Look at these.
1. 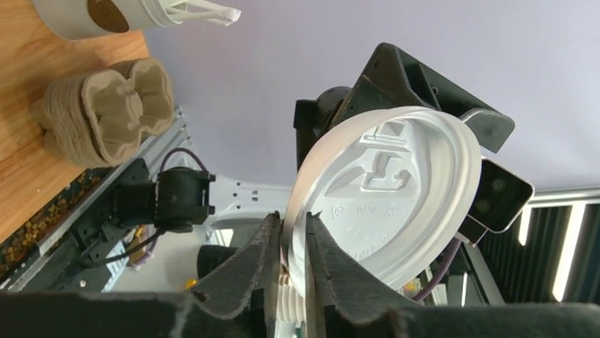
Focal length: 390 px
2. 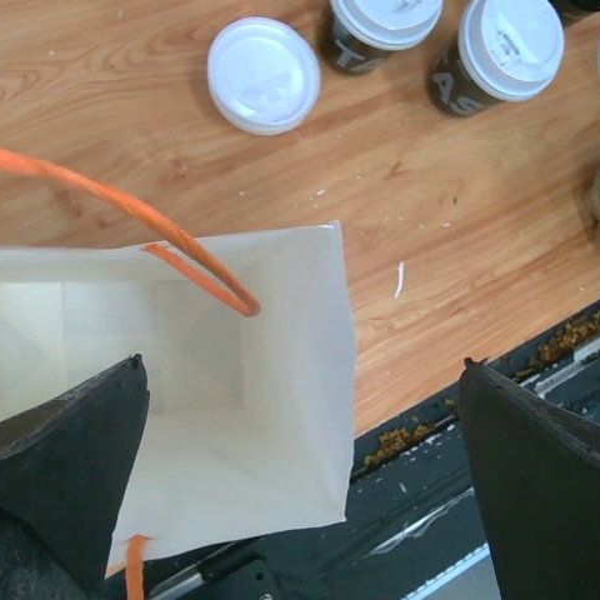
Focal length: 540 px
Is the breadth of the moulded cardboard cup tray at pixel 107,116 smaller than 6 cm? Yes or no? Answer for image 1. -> no
